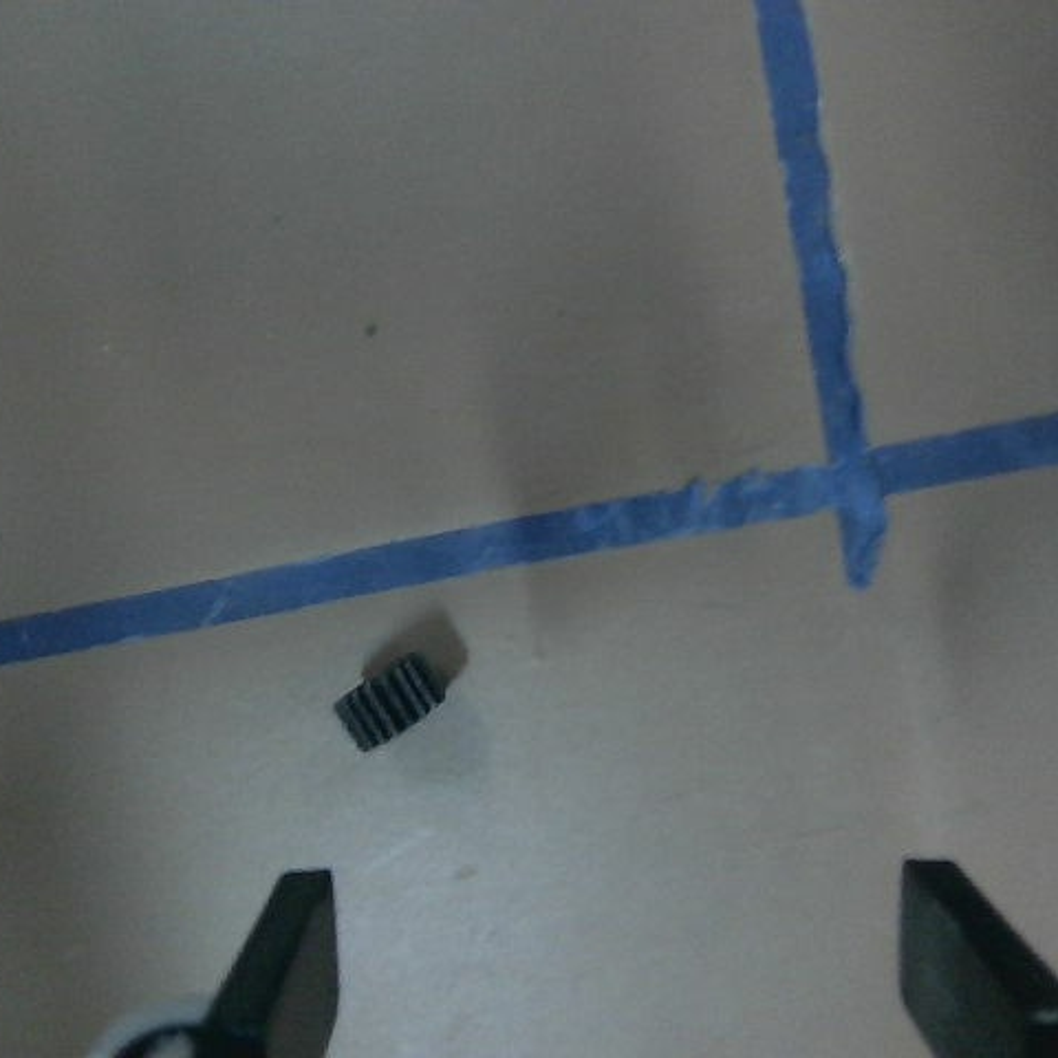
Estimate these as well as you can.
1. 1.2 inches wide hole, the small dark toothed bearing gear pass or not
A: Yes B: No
A
